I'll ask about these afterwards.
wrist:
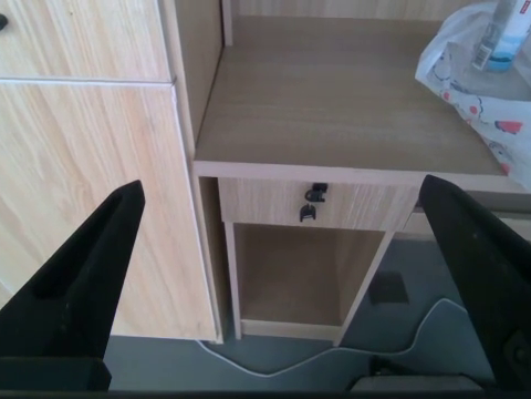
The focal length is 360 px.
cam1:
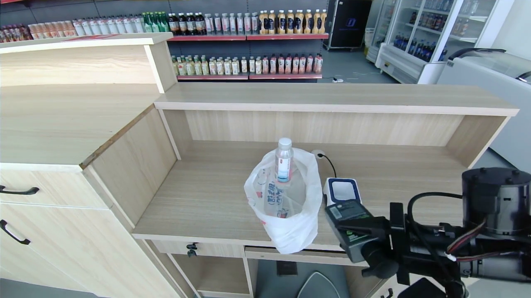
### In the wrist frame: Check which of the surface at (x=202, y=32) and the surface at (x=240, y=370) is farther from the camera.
That would be the surface at (x=240, y=370).

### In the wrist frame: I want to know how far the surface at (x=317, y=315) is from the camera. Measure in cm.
About 96.5 centimeters.

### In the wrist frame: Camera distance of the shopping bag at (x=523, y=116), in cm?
Close to 43.4 centimeters.

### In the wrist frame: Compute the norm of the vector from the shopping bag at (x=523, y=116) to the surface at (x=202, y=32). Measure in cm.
About 41.3 centimeters apart.

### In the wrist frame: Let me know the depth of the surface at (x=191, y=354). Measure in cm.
The depth is 100.7 centimeters.

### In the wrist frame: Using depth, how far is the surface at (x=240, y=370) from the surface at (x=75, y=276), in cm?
Estimated: 101.0 centimeters.

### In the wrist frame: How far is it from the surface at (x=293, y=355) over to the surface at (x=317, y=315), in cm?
~15.5 centimeters

